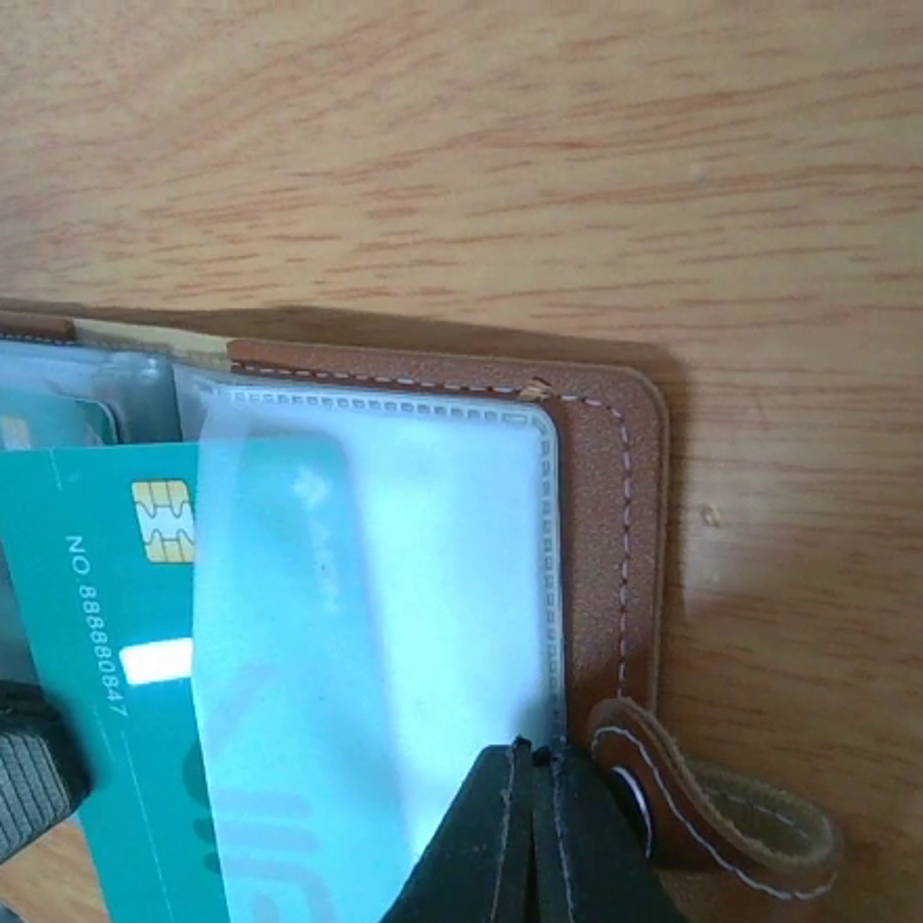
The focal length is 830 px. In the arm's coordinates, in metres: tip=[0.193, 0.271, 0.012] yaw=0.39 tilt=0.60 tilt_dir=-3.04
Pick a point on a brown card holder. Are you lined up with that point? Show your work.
Brown card holder: at (747, 854)
Where the gripper would land, going straight down: (562, 763)
Offset right in the image: about 0.026 m
Offset up in the image: about 0.006 m (as if seen from straight overhead; perspective puts the point's pixel below the landing spot)
Image right, in the arm's axes = (cos(yaw), sin(yaw)) = (cos(0.39), sin(0.39)) = (0.925, 0.380)
Image up, in the arm's axes = (-sin(yaw), cos(yaw)) = (-0.380, 0.925)
Move = offset right * image right + offset up * image up = 0.026 * (0.925, 0.380) + 0.006 * (-0.380, 0.925) = (0.022, 0.015) m
Goal = tip + move = (0.193, 0.271) + (0.022, 0.015) = (0.215, 0.286) m
Distance to move = sqrt(0.022^2 + 0.015^2) = 0.027 m
Lined up (within 0.02 m)? 0.027 >= 0.02, so no
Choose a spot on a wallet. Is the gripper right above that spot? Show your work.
Wallet: at (489, 487)
Where the gripper would land, going straight down: (562, 763)
Offset right in the image: about -0.004 m
Offset up in the image: about 0.036 m
Image right, in the arm's axes = (cos(yaw), sin(yaw)) = (cos(0.39), sin(0.39)) = (0.925, 0.380)
Image up, in the arm's axes = (-sin(yaw), cos(yaw)) = (-0.380, 0.925)
Move = offset right * image right + offset up * image up = -0.004 * (0.925, 0.380) + 0.036 * (-0.380, 0.925) = (-0.017, 0.032) m
Goal = tip + move = (0.193, 0.271) + (-0.017, 0.032) = (0.176, 0.303) m
Distance to move = sqrt((-0.017)^2 + 0.032^2) = 0.036 m
Lined up (within 0.02 m)? 0.036 >= 0.02, so no
